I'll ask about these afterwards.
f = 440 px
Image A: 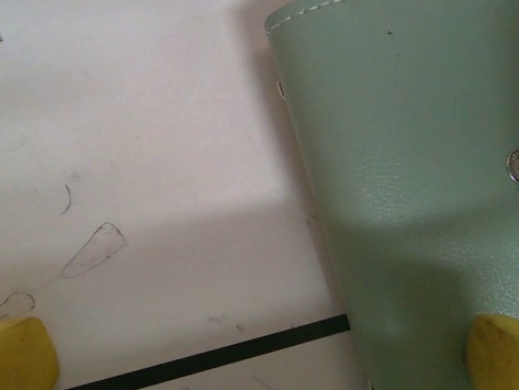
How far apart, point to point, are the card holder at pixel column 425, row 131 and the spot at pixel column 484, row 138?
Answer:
1.5 centimetres
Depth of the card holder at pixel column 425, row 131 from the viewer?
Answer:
9.7 centimetres
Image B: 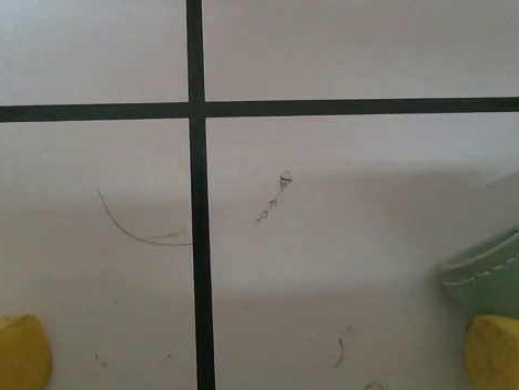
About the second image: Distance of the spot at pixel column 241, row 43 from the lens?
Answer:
10.6 centimetres
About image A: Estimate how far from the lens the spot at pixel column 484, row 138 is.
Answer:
10.0 centimetres
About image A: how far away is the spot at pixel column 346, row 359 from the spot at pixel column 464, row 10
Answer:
8.8 centimetres
